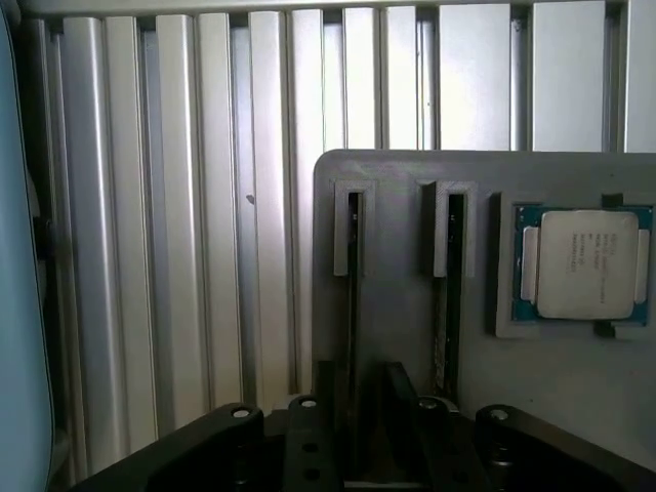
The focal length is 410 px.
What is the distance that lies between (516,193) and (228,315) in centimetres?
13.3

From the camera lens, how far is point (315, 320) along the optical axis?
0.174 meters

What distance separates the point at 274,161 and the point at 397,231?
0.062 m

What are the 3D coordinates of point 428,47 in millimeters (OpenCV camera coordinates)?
(44, -88, 174)

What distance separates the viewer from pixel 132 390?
18.5cm

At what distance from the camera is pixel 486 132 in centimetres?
17.4

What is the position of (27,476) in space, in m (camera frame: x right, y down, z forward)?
(-0.111, 0.084, 0.148)

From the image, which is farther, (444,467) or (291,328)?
(291,328)

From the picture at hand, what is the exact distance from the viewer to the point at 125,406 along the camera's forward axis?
0.185 metres

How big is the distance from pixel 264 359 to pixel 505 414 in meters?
0.111

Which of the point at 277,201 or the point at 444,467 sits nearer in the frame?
the point at 444,467

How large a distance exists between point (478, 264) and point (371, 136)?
0.233ft

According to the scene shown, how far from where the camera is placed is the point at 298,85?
17.5 centimetres

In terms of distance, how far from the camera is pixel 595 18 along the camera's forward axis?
0.170 metres

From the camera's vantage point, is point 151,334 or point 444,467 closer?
point 444,467

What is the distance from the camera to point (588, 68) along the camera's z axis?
6.74 inches

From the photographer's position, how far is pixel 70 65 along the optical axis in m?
0.177

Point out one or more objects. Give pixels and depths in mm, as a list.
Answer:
- silver processor chip [584,264]: 155 mm
- grey holder [400,317]: 171 mm
